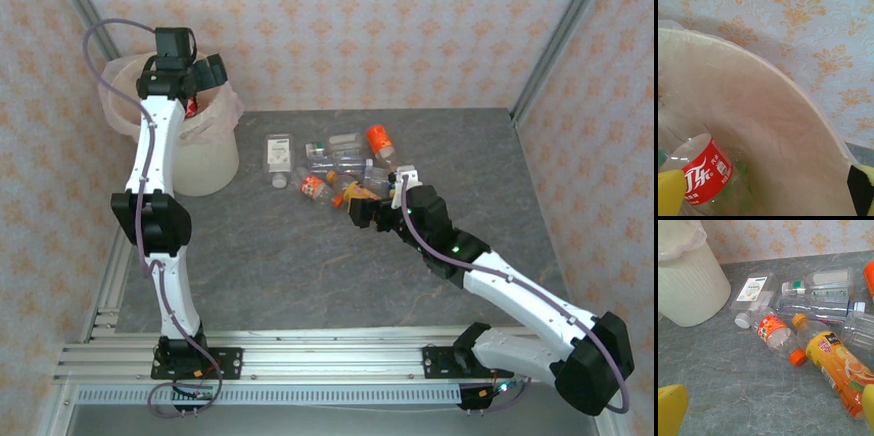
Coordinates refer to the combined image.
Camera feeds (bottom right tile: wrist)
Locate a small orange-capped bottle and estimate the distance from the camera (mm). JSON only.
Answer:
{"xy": [777, 334], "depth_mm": 337}

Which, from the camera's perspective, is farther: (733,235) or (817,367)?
(733,235)

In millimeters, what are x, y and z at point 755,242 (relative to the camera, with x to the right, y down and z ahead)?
(-38, -295, 605)

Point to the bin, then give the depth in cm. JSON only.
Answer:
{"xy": [677, 287], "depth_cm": 43.3}

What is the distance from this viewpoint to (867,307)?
0.359 m

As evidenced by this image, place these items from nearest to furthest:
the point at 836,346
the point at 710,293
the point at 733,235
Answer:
1. the point at 836,346
2. the point at 710,293
3. the point at 733,235

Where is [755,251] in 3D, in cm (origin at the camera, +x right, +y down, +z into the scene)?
(-3.6, -27.7, 63.2)

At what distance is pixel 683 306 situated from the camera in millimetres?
475

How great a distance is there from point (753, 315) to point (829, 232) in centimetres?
32.6

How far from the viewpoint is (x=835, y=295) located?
0.360 m

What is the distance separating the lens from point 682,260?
0.403 meters

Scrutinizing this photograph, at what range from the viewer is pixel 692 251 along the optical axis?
1.362ft

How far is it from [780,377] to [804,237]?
16.43 inches

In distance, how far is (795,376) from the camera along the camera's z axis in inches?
12.98

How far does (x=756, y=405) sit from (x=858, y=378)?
18.4cm

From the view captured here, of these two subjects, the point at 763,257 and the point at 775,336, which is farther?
the point at 763,257

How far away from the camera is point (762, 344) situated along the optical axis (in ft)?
1.320

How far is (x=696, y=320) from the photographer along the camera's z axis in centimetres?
52.3

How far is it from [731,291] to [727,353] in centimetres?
24.0

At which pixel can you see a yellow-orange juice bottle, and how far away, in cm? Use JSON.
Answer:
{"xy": [840, 364], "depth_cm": 25.1}

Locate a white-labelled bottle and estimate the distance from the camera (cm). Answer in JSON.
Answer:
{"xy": [752, 291], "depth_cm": 45.3}
